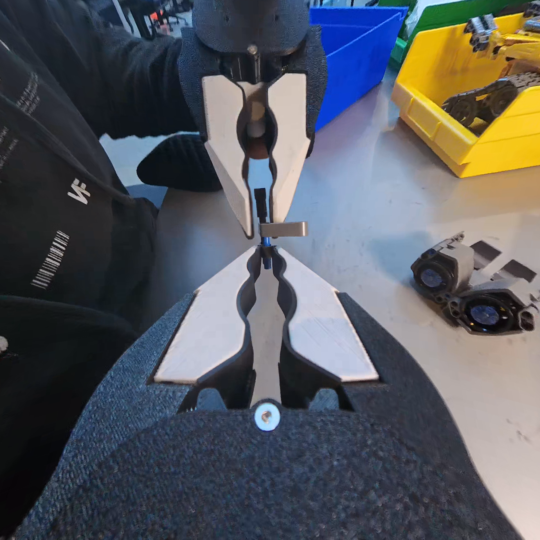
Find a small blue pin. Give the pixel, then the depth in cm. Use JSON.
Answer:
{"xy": [267, 241], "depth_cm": 14.4}

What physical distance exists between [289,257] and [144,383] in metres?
0.082

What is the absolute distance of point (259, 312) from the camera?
0.737ft

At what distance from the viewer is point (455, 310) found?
0.620 ft

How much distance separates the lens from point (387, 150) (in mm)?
348

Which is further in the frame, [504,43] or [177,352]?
[504,43]

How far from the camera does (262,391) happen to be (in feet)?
0.611

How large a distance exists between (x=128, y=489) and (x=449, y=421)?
0.071 metres

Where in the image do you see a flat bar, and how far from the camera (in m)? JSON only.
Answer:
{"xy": [284, 229], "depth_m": 0.132}

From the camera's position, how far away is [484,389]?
0.560 feet

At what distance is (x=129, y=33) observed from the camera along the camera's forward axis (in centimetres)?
25.8

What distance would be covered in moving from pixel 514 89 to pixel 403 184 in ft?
0.506

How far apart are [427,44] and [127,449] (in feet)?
1.734

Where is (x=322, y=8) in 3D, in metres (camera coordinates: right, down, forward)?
(0.109, -0.545, 0.472)

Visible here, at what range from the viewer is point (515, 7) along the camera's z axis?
386 millimetres

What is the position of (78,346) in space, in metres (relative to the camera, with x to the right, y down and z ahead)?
(-0.142, 0.057, 0.168)

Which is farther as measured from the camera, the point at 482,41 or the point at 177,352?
the point at 482,41

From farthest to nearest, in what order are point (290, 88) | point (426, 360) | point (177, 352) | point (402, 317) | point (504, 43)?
point (504, 43)
point (402, 317)
point (426, 360)
point (290, 88)
point (177, 352)

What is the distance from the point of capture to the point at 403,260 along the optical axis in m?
0.240
